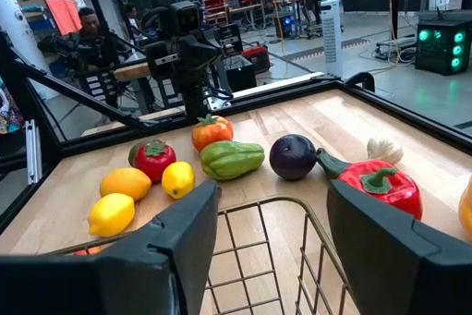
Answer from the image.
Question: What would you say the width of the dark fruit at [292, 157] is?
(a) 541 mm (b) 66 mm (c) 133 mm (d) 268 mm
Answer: (b)

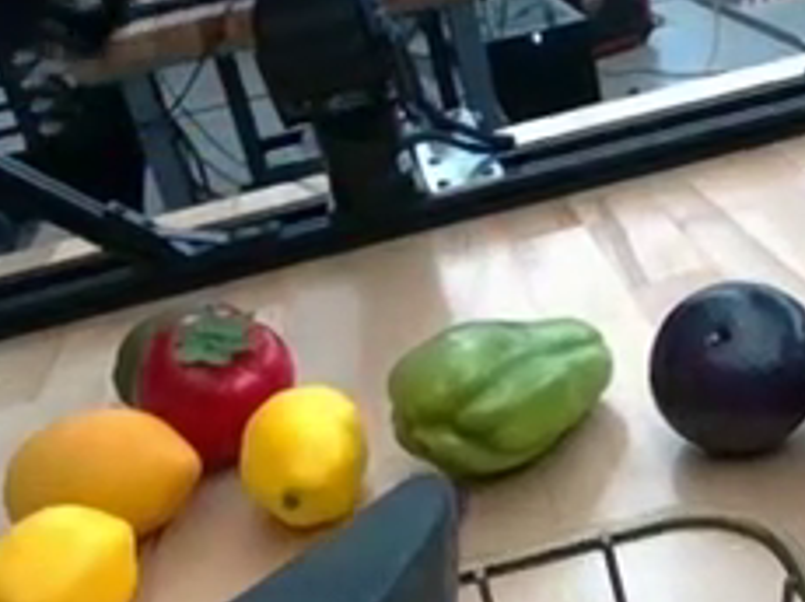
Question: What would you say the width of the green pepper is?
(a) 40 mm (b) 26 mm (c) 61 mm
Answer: (c)

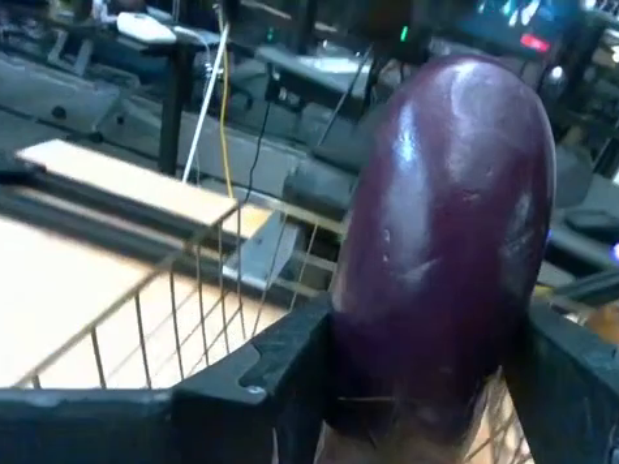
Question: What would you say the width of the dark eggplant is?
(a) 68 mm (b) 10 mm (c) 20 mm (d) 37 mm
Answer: (d)

